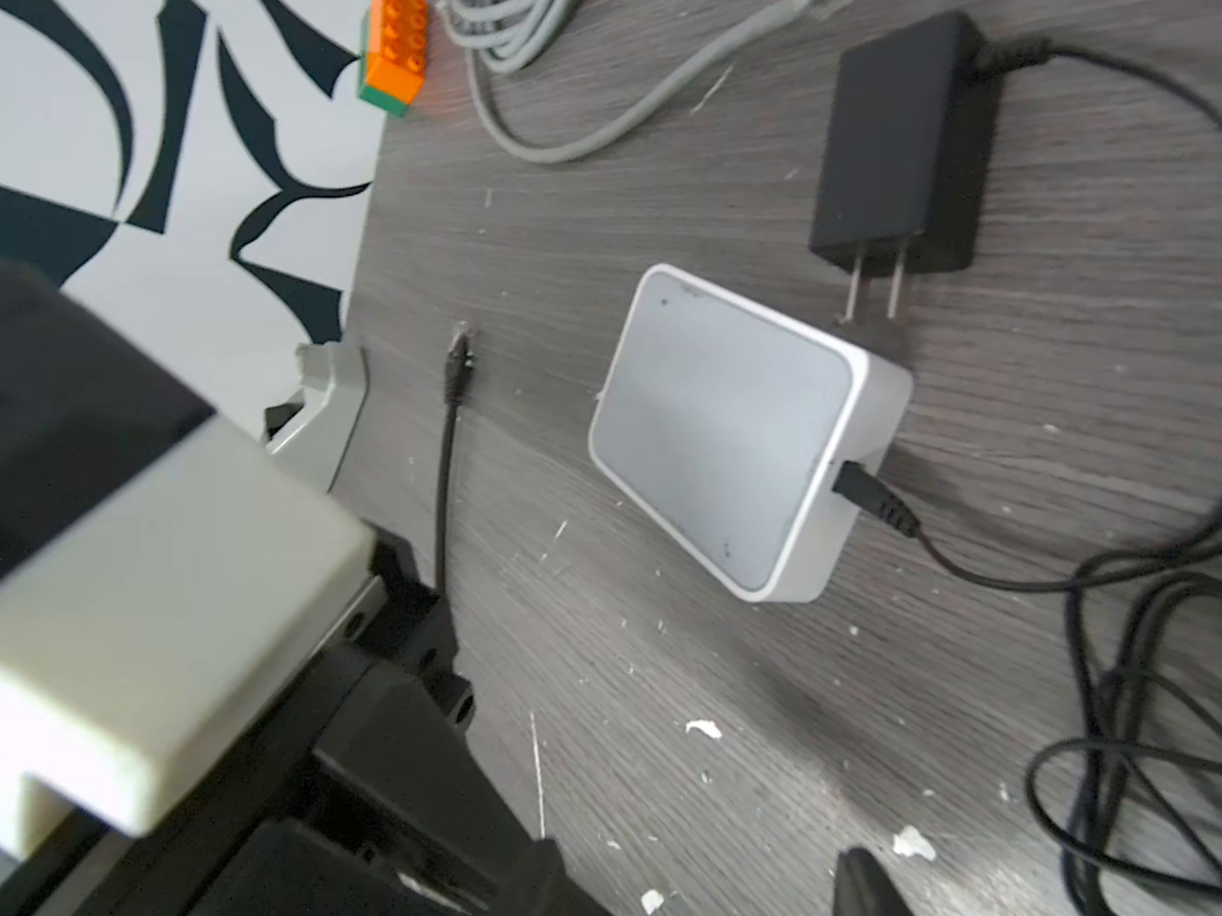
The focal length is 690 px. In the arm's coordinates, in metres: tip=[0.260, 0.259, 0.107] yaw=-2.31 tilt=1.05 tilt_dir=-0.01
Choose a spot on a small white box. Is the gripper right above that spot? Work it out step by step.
Small white box: at (745, 400)
Spot straight below the gripper: (1003, 795)
Gap right in the image ≈ -0.051 m
Gap up in the image ≈ 0.094 m
Image right, in the arm's axes = (cos(yaw), sin(yaw)) = (cos(-2.31), sin(-2.31)) = (-0.674, -0.739)
Image up, in the arm's axes = (-sin(yaw), cos(yaw)) = (0.739, -0.674)
Move = gap right × image right + gap up × image up = -0.051 × (-0.674, -0.739) + 0.094 × (0.739, -0.674) = (0.104, -0.026) m
New position = tip + move = (0.260, 0.259) + (0.104, -0.026) = (0.364, 0.233) m
Length of the move = √(0.104² + (-0.026)²) = 0.107 m
Lined up (within 0.02 m)? 0.107 ≥ 0.02, so no
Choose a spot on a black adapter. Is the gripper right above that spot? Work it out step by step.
Black adapter: at (909, 140)
Spot straight below the gripper: (1003, 795)
Gap right in the image ≈ 0.007 m (as if seen from straight overhead; perspective puts the point's pixel left of the landing spot)
Gap up in the image ≈ 0.138 m
Image right, in the arm's axes = (cos(yaw), sin(yaw)) = (cos(-2.31), sin(-2.31)) = (-0.674, -0.739)
Image up, in the arm's axes = (-sin(yaw), cos(yaw)) = (0.739, -0.674)
Move = gap right × image right + gap up × image up = 0.007 × (-0.674, -0.739) + 0.138 × (0.739, -0.674) = (0.097, -0.098) m
New position = tip + move = (0.260, 0.259) + (0.097, -0.098) = (0.357, 0.161) m
Length of the move = √(0.097² + (-0.098)²) = 0.138 m
Lined up (within 0.02 m)? 0.138 ≥ 0.02, so no
